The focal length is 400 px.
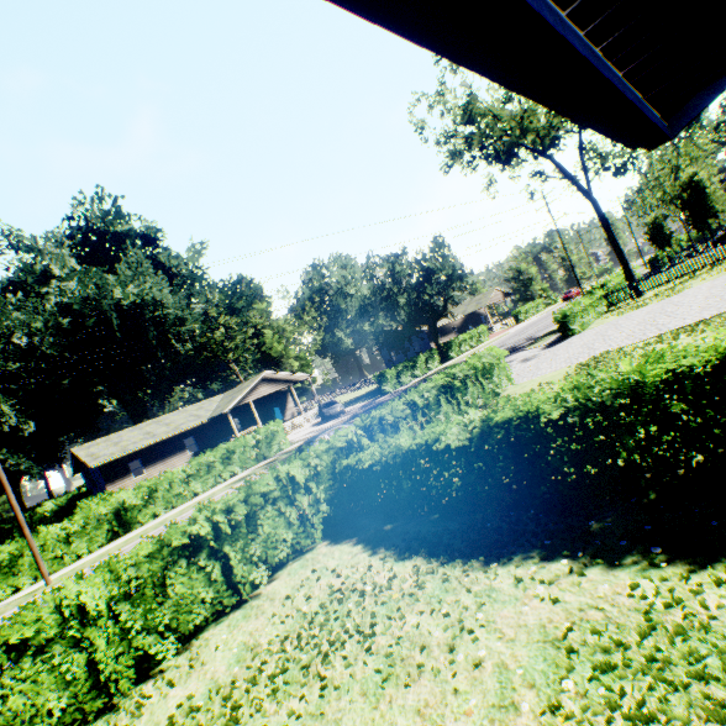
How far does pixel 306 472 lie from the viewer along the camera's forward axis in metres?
9.62

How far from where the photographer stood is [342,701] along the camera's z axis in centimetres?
455

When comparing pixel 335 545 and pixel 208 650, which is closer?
pixel 208 650

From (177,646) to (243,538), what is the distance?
215 centimetres

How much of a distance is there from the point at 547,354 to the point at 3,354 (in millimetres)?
52328

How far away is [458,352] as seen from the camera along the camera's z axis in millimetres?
45929

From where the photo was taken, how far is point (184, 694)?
5.93 metres

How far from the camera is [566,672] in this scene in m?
3.53

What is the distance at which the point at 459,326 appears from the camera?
215ft

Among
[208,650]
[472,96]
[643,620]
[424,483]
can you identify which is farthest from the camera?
[472,96]

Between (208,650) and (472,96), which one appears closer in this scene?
(208,650)

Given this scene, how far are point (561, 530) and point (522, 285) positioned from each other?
226ft

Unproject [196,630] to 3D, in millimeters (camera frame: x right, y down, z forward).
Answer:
(-3279, 5297, 7727)

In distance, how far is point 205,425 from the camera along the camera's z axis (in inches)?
1580

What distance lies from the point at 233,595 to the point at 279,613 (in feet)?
5.11

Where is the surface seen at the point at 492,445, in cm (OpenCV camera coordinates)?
(231, 149, 703)

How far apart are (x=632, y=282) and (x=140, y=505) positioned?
36.4 m

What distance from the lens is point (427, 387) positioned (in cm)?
1352

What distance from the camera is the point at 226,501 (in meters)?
8.11

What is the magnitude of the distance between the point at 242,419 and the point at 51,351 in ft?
69.3

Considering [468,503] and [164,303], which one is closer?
[468,503]

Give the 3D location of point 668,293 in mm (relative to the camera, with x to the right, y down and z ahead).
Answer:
(18398, -4146, 23698)

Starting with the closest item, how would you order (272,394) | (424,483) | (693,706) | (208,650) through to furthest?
(693,706) < (208,650) < (424,483) < (272,394)
